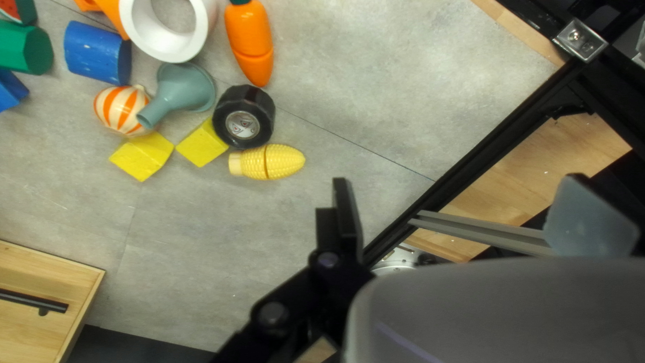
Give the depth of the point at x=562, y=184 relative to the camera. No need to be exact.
14 centimeters.

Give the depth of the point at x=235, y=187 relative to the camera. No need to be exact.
43 centimeters.

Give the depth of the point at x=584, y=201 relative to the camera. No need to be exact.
13 centimeters.

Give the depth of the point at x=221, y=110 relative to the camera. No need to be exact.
32 centimeters.

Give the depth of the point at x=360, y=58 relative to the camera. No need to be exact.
32 centimeters.

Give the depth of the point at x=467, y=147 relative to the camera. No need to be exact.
38 centimeters.

